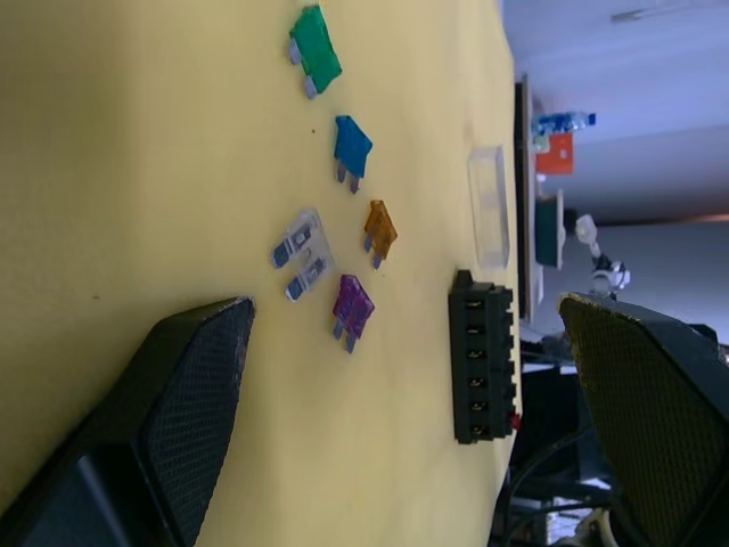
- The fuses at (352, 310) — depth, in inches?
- About 5.5 inches.
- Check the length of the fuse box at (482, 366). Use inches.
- I'd put the fuse box at (482, 366) at 3.8 inches.
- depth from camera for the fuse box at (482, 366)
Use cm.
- 26.4 centimetres.
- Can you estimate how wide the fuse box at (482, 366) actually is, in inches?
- About 1.4 inches across.
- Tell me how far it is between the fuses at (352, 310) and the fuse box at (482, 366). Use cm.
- My estimate is 15.1 centimetres.
